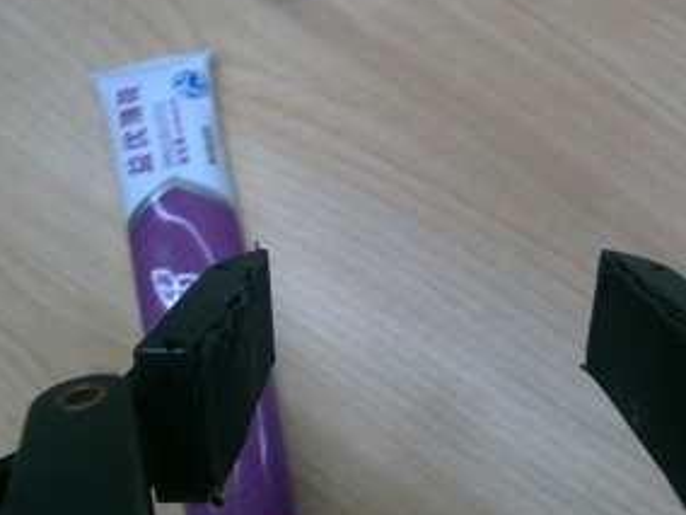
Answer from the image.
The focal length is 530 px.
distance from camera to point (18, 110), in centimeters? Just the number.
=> 20.9
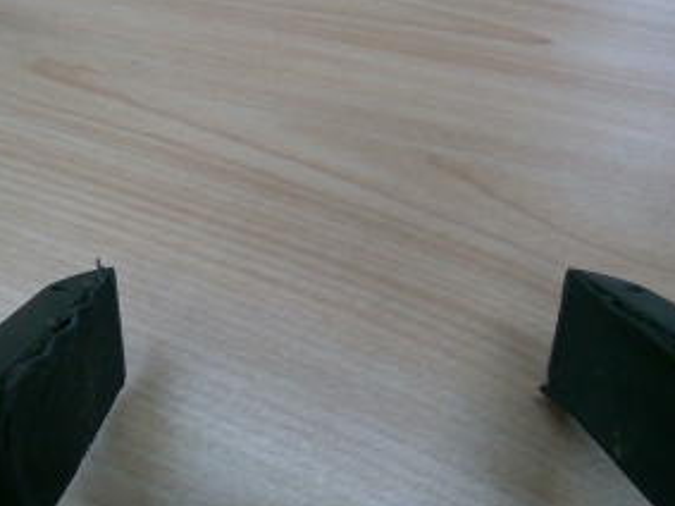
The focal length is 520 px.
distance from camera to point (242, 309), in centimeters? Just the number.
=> 11.0
